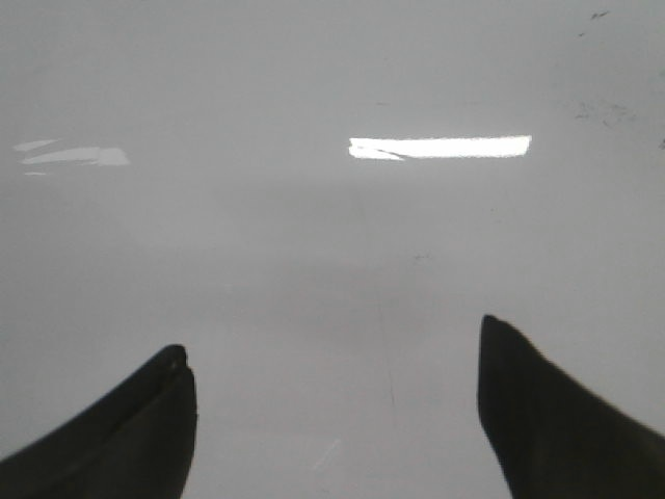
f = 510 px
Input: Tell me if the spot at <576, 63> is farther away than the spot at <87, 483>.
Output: yes
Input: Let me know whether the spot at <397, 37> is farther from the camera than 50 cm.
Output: no
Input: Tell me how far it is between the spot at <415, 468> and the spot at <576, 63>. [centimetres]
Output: 28.4 cm
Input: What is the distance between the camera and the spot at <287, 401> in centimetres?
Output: 36.2 cm
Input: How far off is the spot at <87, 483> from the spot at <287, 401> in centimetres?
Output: 30.5 cm
